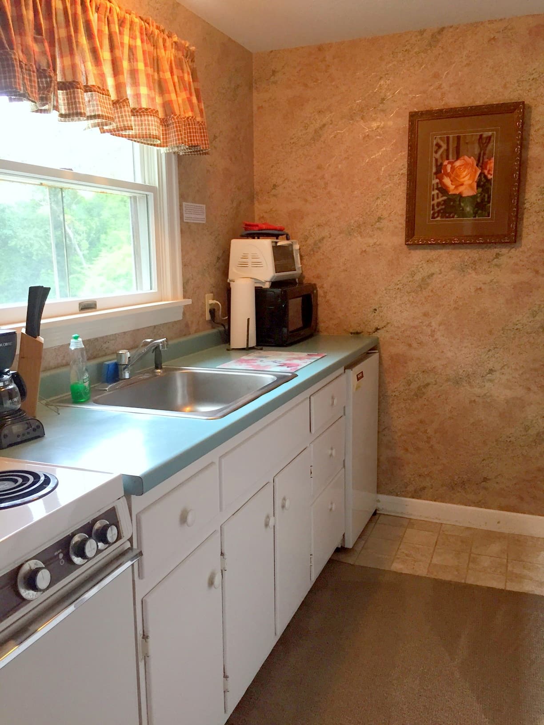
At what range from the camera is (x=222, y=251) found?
112 inches

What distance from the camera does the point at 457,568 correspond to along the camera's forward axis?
2.60 meters

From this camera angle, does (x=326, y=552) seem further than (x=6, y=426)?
Yes

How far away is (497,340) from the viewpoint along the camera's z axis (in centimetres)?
280

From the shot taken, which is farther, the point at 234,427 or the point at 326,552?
the point at 326,552

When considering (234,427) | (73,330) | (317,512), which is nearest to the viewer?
(234,427)

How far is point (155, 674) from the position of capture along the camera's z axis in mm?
1257

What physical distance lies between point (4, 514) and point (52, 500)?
0.08m

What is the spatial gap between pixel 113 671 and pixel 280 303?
179 cm

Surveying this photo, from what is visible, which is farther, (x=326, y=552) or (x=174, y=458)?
(x=326, y=552)

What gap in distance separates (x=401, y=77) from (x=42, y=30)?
1764 millimetres

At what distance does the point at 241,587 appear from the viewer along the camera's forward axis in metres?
1.66

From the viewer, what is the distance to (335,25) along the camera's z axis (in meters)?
2.65

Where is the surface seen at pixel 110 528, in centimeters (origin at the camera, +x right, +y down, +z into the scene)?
(-29, 30, 109)

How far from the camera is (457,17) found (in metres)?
2.59

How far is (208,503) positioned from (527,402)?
1.91 meters

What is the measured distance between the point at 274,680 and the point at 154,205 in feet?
5.83

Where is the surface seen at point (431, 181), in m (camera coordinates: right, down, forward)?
(0.74, -0.84, 2.77)

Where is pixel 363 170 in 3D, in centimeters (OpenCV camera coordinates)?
(44, -93, 291)

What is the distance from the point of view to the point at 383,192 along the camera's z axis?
2.89m

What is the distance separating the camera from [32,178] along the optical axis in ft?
5.96

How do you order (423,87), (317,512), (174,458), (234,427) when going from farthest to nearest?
(423,87) → (317,512) → (234,427) → (174,458)

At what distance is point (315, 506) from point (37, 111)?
159 centimetres
